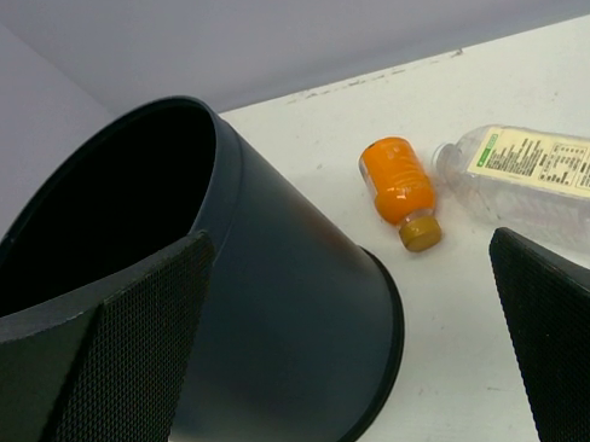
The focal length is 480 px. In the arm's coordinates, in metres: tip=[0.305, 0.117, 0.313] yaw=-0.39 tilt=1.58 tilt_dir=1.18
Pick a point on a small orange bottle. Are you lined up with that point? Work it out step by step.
Small orange bottle: pixel (395, 176)
Spot straight below the gripper: (547, 428)
Offset right in the image ≈ -0.081 m
Offset up in the image ≈ 0.227 m
Image right, in the arm's axes = (cos(yaw), sin(yaw)) = (cos(-0.39), sin(-0.39)) = (0.925, -0.380)
Image up, in the arm's axes = (-sin(yaw), cos(yaw)) = (0.380, 0.925)
Move = offset right × image right + offset up × image up = -0.081 × (0.925, -0.380) + 0.227 × (0.380, 0.925) = (0.011, 0.241) m
New position = tip + move = (0.305, 0.117) + (0.011, 0.241) = (0.316, 0.358) m
Distance to move = √(0.011² + 0.241²) = 0.241 m
Lined up (within 0.02 m)? 0.241 ≥ 0.02, so no
